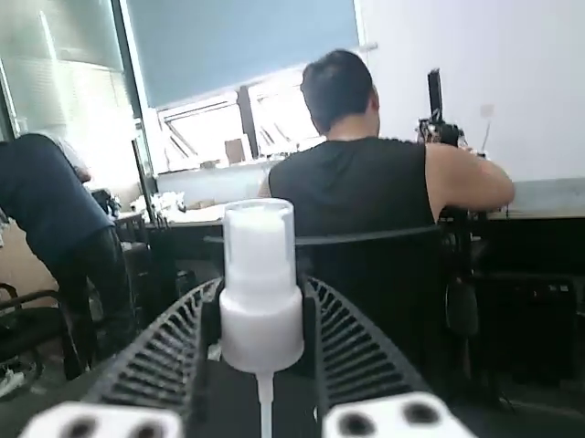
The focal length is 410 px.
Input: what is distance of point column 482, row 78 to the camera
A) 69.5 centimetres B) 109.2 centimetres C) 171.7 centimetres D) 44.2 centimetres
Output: C) 171.7 centimetres
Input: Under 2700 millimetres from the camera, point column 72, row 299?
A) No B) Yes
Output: B) Yes
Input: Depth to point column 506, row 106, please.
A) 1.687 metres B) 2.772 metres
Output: A) 1.687 metres
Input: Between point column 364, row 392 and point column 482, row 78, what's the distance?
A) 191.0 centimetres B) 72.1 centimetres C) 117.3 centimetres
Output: A) 191.0 centimetres
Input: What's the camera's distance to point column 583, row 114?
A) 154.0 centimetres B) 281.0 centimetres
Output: A) 154.0 centimetres
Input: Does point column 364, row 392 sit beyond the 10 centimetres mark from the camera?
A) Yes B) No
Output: B) No
